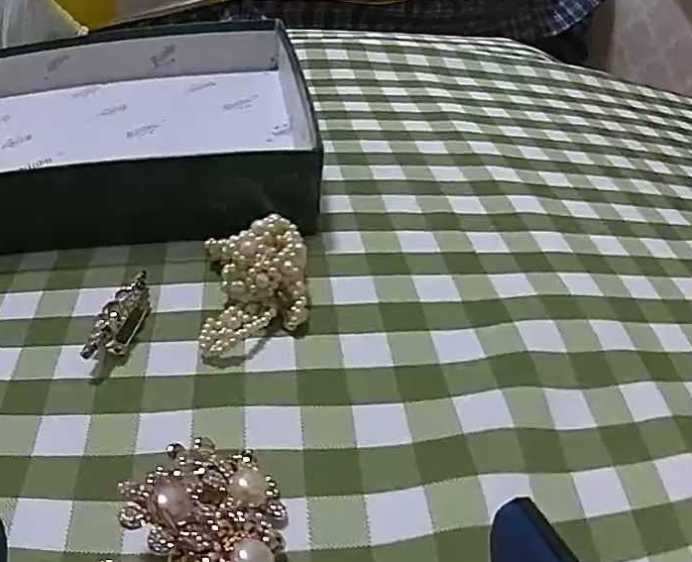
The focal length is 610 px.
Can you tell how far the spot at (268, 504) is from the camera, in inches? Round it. Somewhere near 5 inches.
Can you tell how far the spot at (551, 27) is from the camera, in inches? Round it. Somewhere near 51 inches.
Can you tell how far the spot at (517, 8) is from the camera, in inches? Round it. Somewhere near 46 inches.
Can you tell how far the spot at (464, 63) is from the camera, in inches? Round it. Somewhere near 17 inches.
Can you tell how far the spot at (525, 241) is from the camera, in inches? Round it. Somewhere near 9 inches.
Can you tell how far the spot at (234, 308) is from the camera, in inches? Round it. Somewhere near 7 inches.
